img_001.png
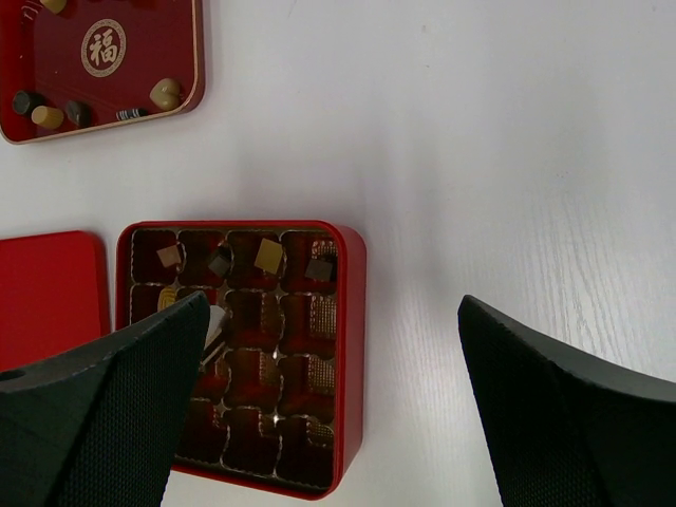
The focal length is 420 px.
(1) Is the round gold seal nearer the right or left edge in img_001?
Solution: left
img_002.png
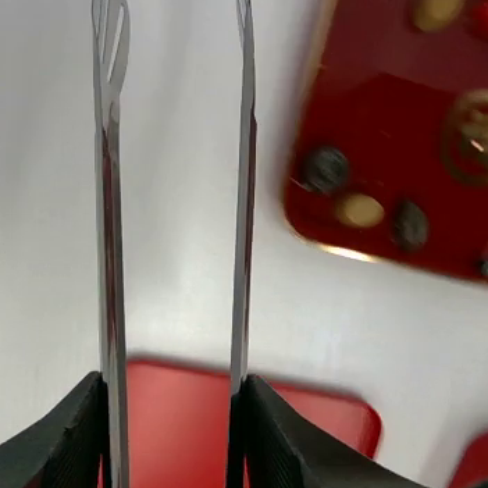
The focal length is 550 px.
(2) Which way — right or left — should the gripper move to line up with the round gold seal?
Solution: right
